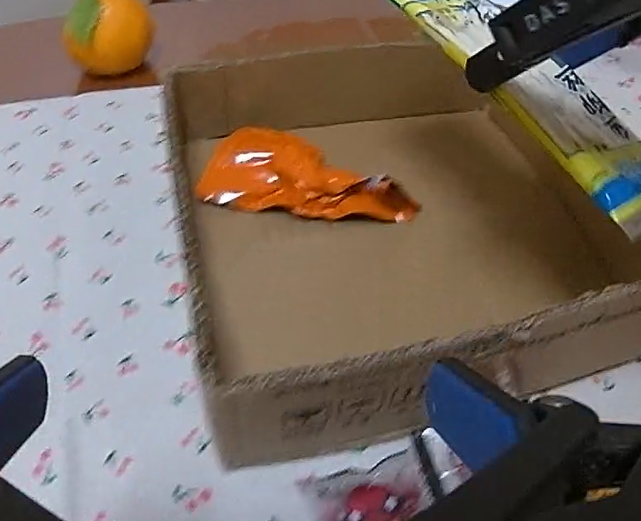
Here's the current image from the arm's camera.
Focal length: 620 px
The real-world distance between point (489, 276) and point (614, 81) is approximately 33.8cm.
Of point (614, 81) and point (213, 89), the one nearer the lens is point (213, 89).
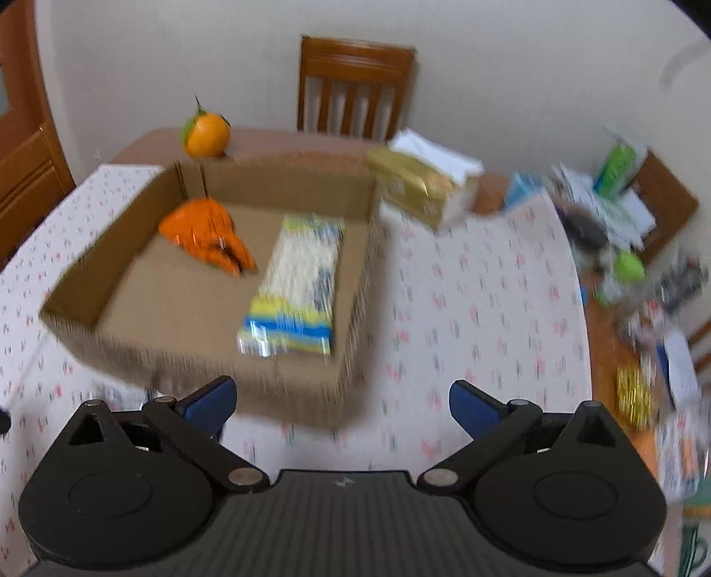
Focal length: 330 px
The real-world distance between point (603, 270) and point (521, 443) is approximately 44.1cm.
Of point (189, 241) and point (71, 413), the one nearer the lens is point (71, 413).
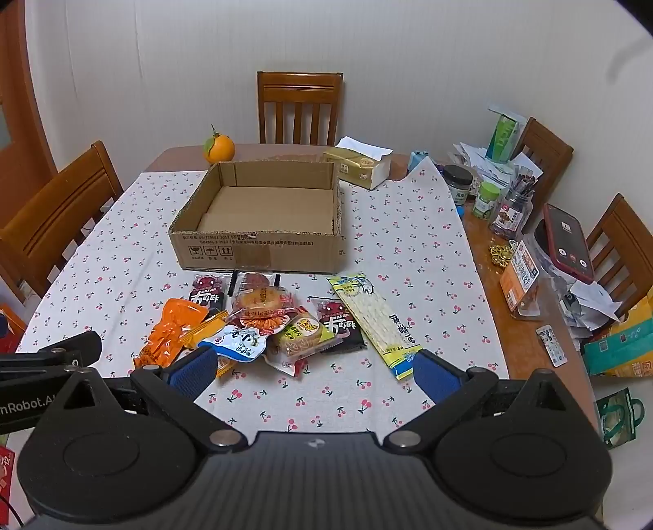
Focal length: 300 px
The real-world distance between point (546, 102) and point (347, 183) is approximately 141.4cm.
Of point (478, 310) and point (546, 102), the one nearer the lens is point (478, 310).
